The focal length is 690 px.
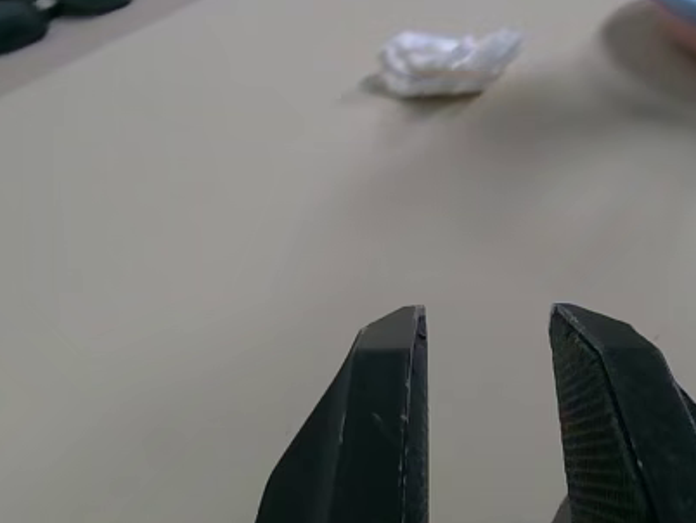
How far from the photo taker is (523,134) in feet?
1.013

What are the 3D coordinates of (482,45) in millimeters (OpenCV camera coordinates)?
(71, -114, 354)

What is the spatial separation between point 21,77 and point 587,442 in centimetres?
47.5

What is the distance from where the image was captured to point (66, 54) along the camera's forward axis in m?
0.484

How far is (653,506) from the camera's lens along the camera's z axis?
2.24 inches

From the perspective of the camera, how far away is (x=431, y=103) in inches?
13.55

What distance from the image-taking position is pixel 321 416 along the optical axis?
7.4 cm

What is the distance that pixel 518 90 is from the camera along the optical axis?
34.2 cm

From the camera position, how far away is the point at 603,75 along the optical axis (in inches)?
13.47

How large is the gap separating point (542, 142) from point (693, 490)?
26.0 cm

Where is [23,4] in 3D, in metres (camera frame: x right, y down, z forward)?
(-0.230, -0.184, 0.513)

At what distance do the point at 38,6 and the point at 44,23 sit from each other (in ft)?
0.085

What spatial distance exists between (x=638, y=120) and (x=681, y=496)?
0.920ft

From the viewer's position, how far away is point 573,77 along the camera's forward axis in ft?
1.132

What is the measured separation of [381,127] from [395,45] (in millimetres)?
54

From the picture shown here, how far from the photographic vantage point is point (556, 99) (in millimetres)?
329

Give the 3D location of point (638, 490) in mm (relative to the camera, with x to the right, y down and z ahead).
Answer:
(26, 21, 59)
